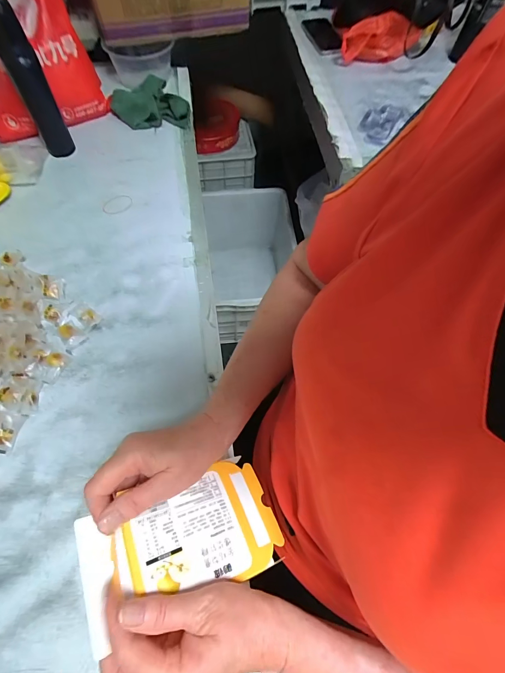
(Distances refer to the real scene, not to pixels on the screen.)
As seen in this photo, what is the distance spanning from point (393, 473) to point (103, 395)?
1.250 ft

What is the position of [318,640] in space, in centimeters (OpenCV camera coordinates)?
(4.9, 22.7, 22.3)

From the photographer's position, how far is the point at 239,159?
51.94 inches

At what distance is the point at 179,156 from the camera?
692 mm

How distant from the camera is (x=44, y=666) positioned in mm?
284

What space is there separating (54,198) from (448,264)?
0.665m

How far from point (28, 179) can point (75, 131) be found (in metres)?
0.190

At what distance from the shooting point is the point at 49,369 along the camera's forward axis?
437 mm

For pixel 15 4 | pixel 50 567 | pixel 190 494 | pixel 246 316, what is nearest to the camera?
pixel 190 494

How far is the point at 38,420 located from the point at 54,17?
0.730m

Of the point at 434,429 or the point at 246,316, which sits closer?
the point at 434,429

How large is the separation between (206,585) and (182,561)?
0.086 feet

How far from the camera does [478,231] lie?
0.161m

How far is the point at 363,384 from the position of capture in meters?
0.194

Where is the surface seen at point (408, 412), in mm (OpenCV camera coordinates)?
(84, 43, 175)

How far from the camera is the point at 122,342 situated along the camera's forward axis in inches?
18.63

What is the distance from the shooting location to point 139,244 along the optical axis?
1.850ft

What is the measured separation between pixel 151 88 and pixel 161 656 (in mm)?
951

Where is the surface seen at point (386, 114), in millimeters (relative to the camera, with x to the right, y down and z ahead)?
(293, -487, 773)

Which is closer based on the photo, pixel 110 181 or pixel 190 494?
pixel 190 494

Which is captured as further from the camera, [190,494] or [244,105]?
[244,105]

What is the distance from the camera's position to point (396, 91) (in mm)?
827

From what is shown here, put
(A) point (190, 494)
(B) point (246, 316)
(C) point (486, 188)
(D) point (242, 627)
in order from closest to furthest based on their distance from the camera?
(C) point (486, 188), (D) point (242, 627), (A) point (190, 494), (B) point (246, 316)
